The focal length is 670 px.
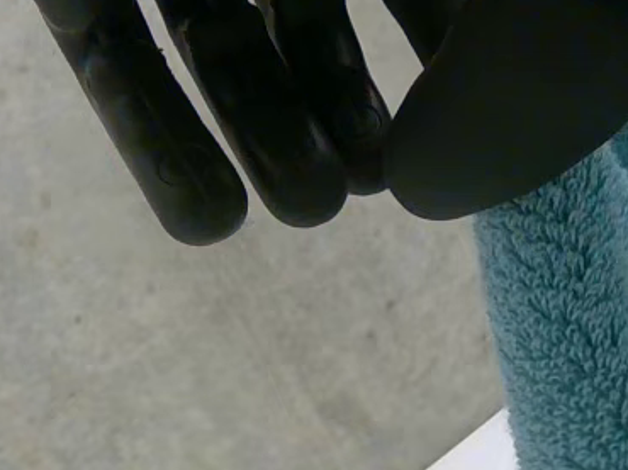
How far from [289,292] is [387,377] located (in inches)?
5.49

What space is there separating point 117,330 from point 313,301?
191 millimetres

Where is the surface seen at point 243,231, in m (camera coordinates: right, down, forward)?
(-0.070, -0.003, 0.687)

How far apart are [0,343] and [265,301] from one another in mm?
240

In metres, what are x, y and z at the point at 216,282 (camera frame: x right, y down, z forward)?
(-0.095, 0.047, 0.674)

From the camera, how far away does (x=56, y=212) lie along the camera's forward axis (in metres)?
0.646

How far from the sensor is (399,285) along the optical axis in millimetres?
722

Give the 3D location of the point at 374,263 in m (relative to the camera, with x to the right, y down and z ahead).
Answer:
(0.066, 0.031, 0.718)

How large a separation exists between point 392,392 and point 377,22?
41.5 cm

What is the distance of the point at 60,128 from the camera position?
656 mm

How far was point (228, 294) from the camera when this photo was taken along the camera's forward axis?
2.214 ft

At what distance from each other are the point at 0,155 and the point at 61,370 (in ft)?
0.676

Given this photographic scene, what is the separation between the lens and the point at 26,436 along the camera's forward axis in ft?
2.011

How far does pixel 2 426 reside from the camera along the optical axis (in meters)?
0.609

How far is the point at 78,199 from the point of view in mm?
652

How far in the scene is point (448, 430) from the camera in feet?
2.344

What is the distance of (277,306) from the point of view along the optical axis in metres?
0.686

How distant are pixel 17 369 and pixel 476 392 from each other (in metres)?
0.460
